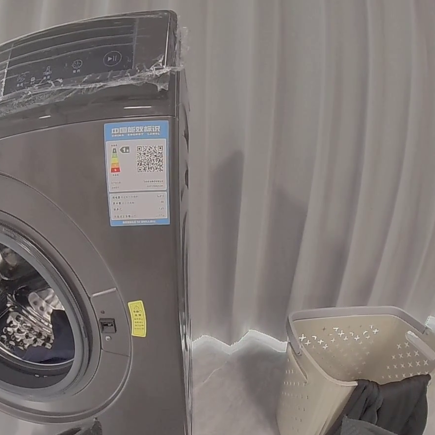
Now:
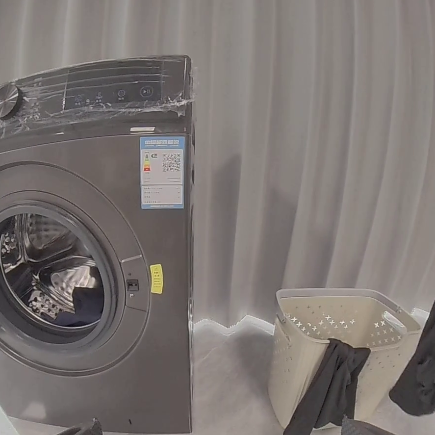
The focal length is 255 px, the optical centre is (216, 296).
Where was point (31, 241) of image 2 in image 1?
[2, 257]
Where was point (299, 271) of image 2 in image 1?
[309, 281]
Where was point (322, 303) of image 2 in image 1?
[339, 324]
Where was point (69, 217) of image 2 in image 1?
[22, 240]
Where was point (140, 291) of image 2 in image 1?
[119, 332]
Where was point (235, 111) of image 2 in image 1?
[236, 101]
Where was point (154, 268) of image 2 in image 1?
[133, 305]
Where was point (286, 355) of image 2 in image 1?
[301, 392]
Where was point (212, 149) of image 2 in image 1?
[210, 146]
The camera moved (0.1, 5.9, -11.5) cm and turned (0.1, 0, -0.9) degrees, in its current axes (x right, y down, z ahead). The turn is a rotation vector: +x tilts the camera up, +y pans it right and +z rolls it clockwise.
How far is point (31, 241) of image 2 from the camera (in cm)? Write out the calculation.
In image 1: (2, 257)
Lens distortion: too large to triangulate
Estimated depth ~ 69.3 cm
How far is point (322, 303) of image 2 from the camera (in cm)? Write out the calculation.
In image 1: (339, 324)
Lens distortion: too large to triangulate
Estimated depth ~ 75.7 cm
